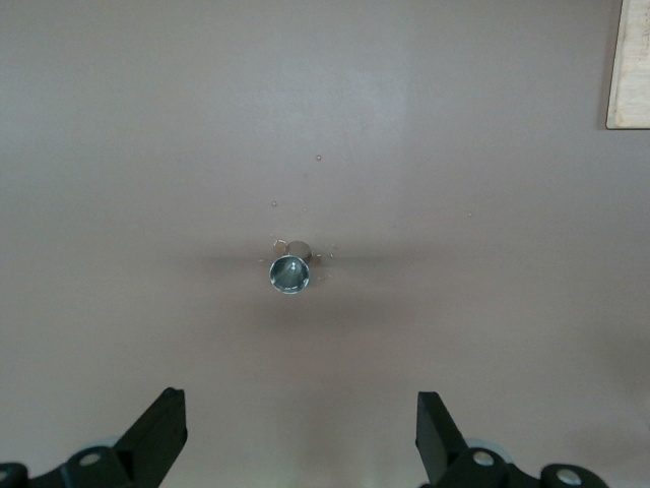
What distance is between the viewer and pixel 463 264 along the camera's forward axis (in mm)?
590

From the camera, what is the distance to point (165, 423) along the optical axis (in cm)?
13.1

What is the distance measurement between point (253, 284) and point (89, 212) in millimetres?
257

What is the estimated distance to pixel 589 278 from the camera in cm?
59.5

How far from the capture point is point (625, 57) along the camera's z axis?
0.51 meters

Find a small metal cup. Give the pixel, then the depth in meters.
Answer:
(291, 272), 0.507 meters

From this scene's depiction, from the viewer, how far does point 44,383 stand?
626mm

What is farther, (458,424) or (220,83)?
(458,424)

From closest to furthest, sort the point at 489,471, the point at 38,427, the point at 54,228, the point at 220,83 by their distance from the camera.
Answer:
the point at 489,471 → the point at 220,83 → the point at 54,228 → the point at 38,427

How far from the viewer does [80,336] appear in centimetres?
60.9

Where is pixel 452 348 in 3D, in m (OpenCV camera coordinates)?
(0.195, 0.158, 0.619)

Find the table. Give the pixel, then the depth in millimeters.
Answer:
(488, 306), 604 millimeters

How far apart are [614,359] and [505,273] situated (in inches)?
9.41

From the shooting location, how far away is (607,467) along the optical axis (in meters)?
0.67

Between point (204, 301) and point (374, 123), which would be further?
point (204, 301)

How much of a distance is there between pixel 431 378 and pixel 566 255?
0.917 feet

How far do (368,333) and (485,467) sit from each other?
51.6cm

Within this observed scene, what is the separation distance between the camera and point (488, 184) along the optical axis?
0.56m

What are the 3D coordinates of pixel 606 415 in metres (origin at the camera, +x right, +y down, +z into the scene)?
(0.462, 0.277, 0.647)
